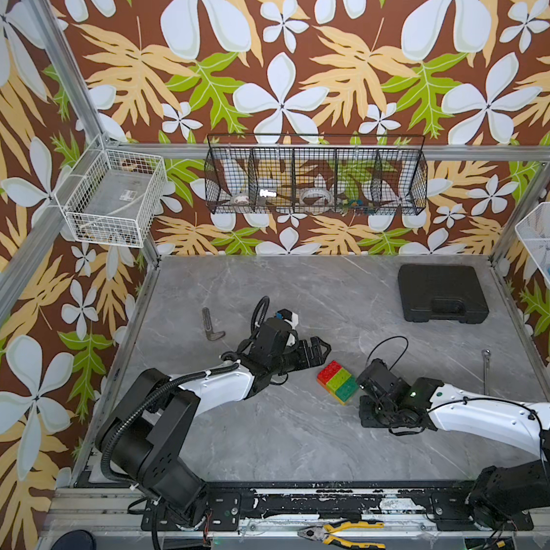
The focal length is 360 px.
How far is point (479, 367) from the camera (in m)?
0.981
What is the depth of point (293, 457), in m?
0.831
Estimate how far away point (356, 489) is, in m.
0.792
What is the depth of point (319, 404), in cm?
91.0
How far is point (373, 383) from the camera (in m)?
0.685
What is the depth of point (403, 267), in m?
1.127
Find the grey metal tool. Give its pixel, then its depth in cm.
(211, 335), 102.6 cm
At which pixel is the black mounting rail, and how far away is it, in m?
(428, 505), 0.770 m
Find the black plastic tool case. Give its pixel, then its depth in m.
(460, 296), 1.048 m
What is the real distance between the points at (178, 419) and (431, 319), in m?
0.815
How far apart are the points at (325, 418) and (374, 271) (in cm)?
53.1
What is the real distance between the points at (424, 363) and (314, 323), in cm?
33.0
